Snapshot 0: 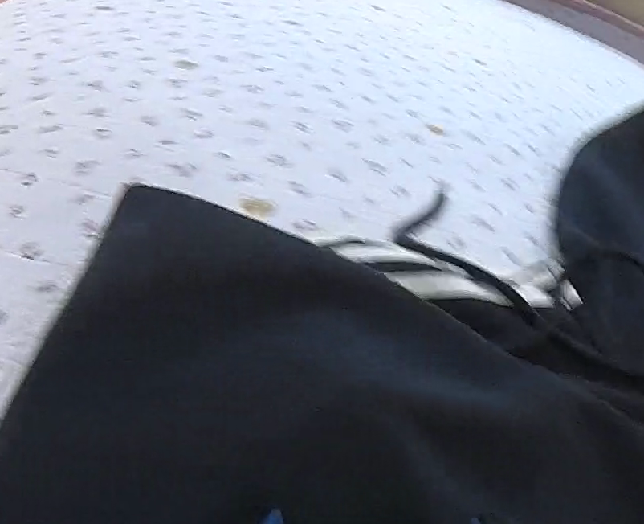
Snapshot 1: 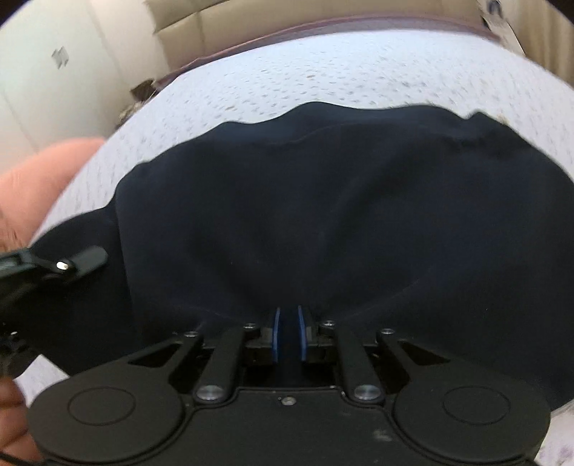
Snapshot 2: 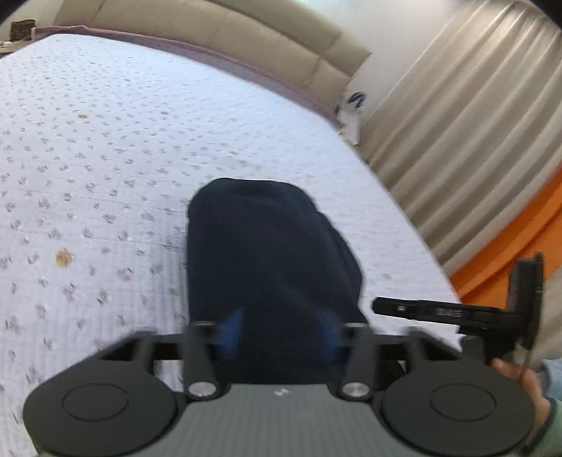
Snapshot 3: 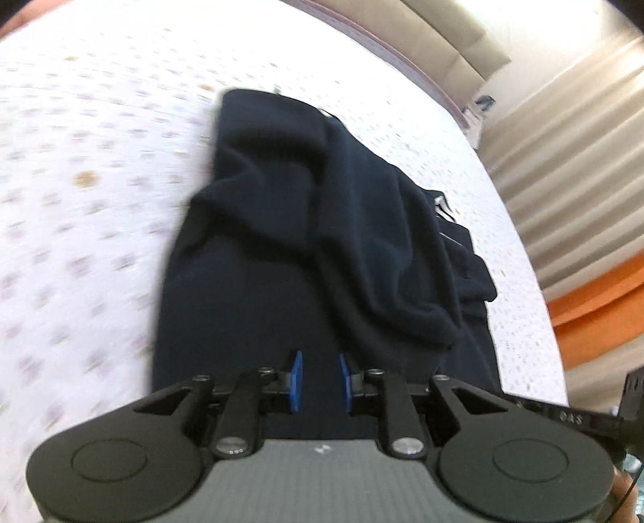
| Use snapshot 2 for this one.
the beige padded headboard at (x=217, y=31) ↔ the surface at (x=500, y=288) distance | 2120 mm. |
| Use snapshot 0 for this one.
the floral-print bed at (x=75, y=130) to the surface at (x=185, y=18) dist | 266 mm. |
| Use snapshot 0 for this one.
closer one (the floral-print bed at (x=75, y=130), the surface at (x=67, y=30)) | The floral-print bed at (x=75, y=130). |
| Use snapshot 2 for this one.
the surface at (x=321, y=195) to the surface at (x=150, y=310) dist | 499 mm. |
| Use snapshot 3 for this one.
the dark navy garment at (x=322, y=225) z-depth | 247 mm. |
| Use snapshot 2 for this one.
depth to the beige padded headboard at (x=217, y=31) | 1036 mm. |
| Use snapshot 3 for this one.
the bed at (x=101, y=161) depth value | 161 mm. |
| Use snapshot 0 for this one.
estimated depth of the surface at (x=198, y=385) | 184 mm. |
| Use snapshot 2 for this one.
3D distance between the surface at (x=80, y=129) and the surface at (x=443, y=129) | 1950 mm. |
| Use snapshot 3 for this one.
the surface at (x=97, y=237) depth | 144 mm. |
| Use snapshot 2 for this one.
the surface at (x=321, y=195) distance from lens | 631 mm. |
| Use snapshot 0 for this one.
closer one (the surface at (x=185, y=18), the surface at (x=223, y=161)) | The surface at (x=223, y=161). |
